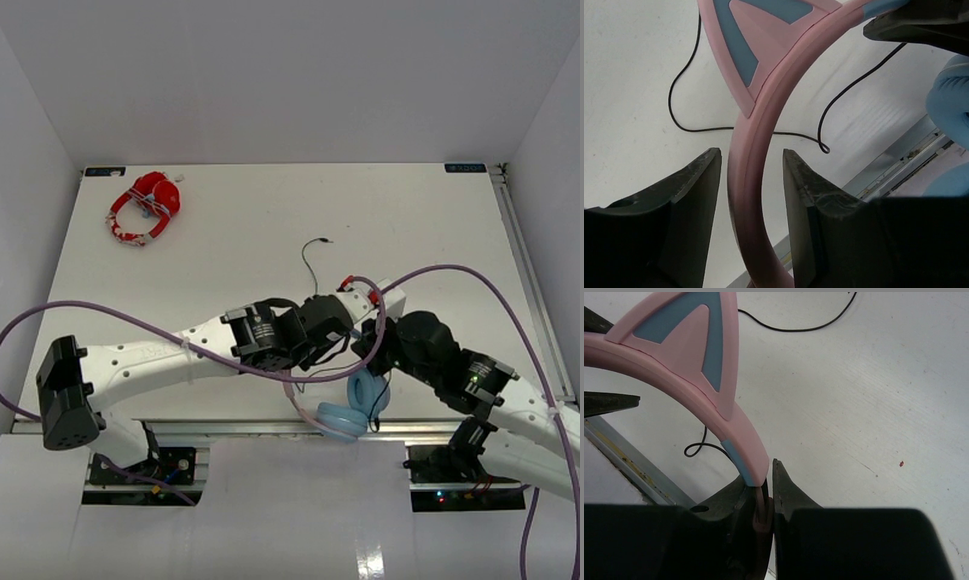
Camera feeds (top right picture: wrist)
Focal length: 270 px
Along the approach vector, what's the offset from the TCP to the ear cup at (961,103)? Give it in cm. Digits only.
1.2
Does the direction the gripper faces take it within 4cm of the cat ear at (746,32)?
No
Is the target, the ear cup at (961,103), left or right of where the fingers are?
right
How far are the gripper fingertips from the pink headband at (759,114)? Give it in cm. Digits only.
5.5
